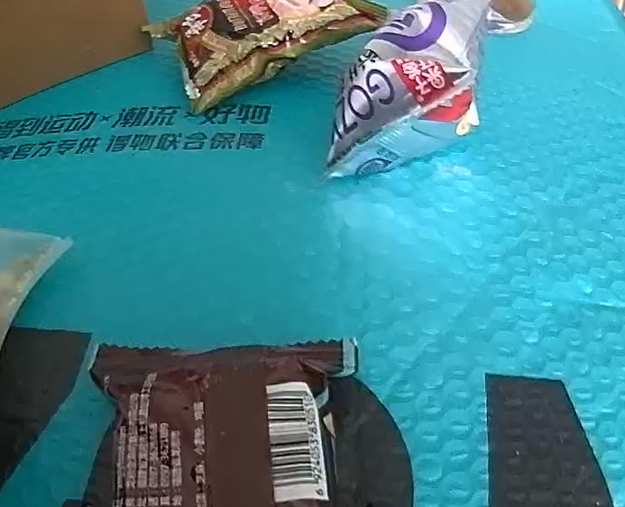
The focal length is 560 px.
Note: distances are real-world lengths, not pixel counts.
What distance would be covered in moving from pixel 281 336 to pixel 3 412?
84mm

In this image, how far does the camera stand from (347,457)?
0.427 ft

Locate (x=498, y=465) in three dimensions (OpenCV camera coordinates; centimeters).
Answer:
(4.9, 5.1, 12.8)

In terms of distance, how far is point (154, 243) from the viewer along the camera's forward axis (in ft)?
0.592

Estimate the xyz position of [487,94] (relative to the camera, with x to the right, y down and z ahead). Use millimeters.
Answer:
(82, -77, 245)

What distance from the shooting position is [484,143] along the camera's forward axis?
0.714 ft

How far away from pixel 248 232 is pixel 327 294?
0.036m

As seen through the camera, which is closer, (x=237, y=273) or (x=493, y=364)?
(x=493, y=364)

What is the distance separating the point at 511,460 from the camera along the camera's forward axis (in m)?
0.129

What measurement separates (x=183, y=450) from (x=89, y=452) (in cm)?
4.1

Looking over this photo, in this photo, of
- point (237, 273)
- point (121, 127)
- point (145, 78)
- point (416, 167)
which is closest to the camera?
point (237, 273)

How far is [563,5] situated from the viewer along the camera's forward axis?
13.12 inches

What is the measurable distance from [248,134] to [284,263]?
73 millimetres

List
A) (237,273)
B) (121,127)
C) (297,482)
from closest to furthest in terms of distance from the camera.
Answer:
(297,482) < (237,273) < (121,127)

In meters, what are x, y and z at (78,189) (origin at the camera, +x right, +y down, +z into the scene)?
(-0.090, -0.028, 0.203)

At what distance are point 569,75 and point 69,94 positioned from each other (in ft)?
0.845

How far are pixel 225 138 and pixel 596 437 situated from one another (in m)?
0.171

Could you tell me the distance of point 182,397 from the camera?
0.379 ft

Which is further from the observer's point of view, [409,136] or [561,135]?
[561,135]

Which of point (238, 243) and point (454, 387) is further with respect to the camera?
point (238, 243)

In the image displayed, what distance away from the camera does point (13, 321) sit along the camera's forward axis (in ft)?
0.524

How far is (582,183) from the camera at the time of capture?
0.669 feet

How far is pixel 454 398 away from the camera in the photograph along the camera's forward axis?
142mm
